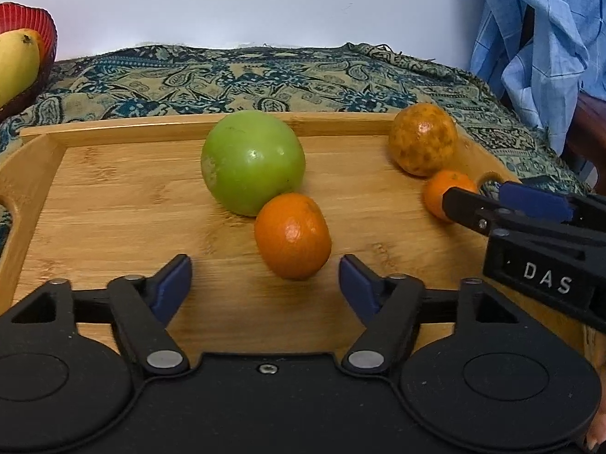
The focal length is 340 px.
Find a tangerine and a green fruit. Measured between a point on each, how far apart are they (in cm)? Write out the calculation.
Tangerine: pixel (291, 228), depth ≈ 15.6 cm
Green fruit: pixel (252, 159), depth ≈ 17.5 cm
Offset across the image ≈ 3.7 cm
Depth offset = 17.5 − 15.6 = 1.9 cm
Straight-line distance = √(offset across the image² + depth offset²) = √(3.7² + 1.9²) = 4.2 cm
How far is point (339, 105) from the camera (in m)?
0.342
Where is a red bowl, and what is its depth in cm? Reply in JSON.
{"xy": [22, 16], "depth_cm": 34.1}
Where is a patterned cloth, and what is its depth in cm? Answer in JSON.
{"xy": [145, 81], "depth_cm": 36.7}
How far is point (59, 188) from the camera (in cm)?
21.3
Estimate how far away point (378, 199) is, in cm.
22.6
